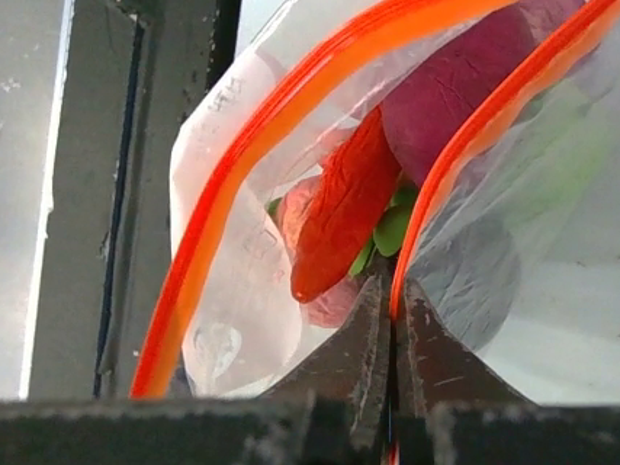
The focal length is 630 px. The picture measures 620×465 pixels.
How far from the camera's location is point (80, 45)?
1.463 feet

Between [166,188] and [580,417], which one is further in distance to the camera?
[166,188]

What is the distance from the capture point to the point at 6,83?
1.581 feet

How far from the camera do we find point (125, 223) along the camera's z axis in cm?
42.8

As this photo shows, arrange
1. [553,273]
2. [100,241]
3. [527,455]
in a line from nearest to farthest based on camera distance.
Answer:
1. [527,455]
2. [553,273]
3. [100,241]

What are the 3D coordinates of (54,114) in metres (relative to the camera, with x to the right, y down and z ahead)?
(-0.175, -0.083, 0.459)

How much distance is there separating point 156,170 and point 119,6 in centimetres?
11.4

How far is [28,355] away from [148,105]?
0.648ft

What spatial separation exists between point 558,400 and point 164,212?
26.1 centimetres

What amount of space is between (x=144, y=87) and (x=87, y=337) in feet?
0.557

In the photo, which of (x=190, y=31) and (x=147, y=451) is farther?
(x=190, y=31)

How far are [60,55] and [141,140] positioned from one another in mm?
96

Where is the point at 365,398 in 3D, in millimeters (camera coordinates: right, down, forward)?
(7, 21, 79)

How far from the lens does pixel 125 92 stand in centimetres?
42.5

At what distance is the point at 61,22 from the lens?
1.500 ft

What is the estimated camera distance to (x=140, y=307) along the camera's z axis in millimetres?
422

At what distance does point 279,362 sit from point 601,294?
184 mm

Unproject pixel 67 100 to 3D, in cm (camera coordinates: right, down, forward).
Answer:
(-16.4, -9.1, 45.1)

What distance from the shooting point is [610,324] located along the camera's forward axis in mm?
286

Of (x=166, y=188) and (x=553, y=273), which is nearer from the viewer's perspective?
(x=553, y=273)

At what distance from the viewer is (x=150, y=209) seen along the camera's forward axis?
16.46 inches

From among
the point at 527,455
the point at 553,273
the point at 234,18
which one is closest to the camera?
the point at 527,455

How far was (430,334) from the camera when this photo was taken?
102 mm
